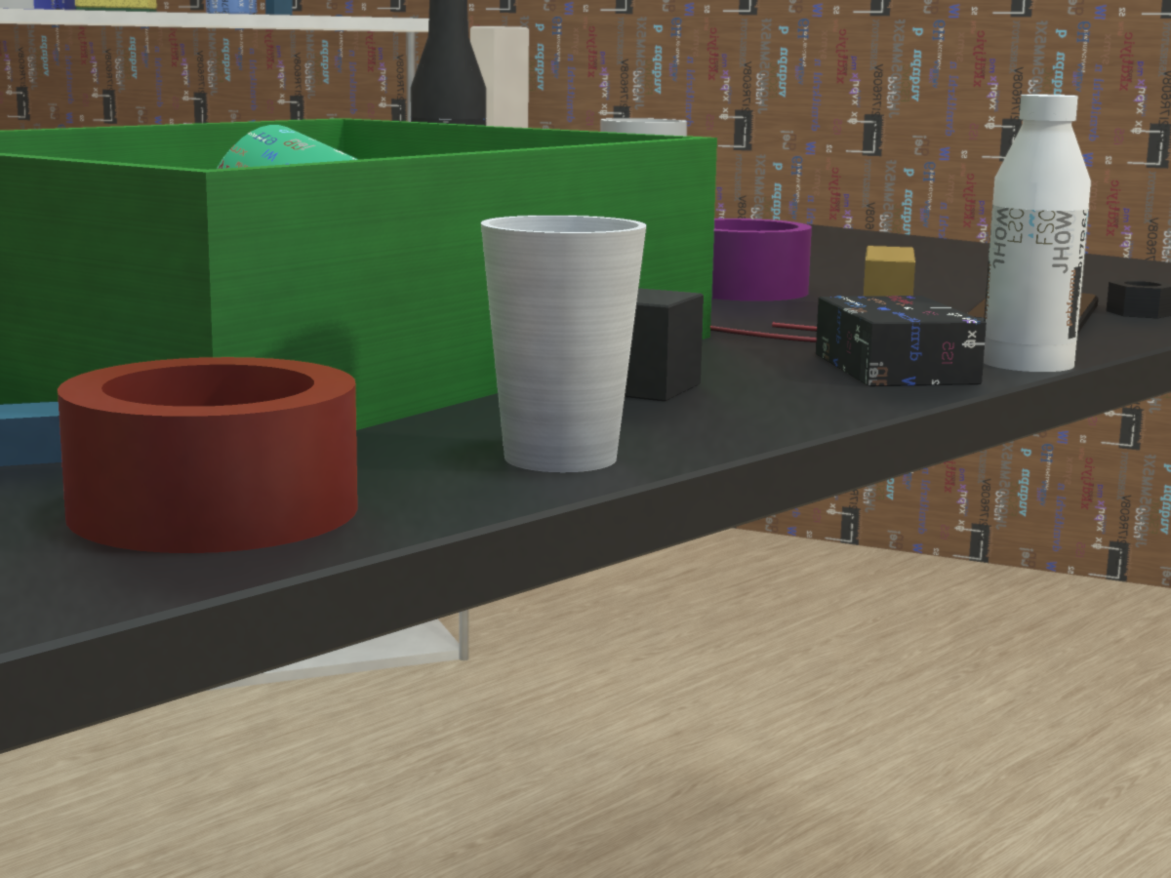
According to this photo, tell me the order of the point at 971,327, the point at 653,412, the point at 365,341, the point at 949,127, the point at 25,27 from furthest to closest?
the point at 25,27
the point at 949,127
the point at 971,327
the point at 653,412
the point at 365,341

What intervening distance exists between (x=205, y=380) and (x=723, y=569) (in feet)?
8.40

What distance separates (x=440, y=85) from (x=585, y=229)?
59.5 cm

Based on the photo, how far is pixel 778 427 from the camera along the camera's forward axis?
0.75 m

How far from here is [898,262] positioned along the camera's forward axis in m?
1.02

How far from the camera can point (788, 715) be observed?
2.45 meters

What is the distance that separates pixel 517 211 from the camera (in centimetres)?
80.8

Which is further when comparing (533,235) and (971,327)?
(971,327)

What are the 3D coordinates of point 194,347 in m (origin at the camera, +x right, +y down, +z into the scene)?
(-0.159, -0.037, 0.660)

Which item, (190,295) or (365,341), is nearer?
(190,295)

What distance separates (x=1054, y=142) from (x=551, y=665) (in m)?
1.86

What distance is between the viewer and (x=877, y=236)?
1546mm

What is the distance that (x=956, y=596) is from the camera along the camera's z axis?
3007 millimetres

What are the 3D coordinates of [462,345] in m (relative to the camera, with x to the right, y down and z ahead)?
(-0.060, -0.045, 0.787)

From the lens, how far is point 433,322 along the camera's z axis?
0.77m

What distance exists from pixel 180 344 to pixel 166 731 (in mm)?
1813

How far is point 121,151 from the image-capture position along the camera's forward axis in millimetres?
960
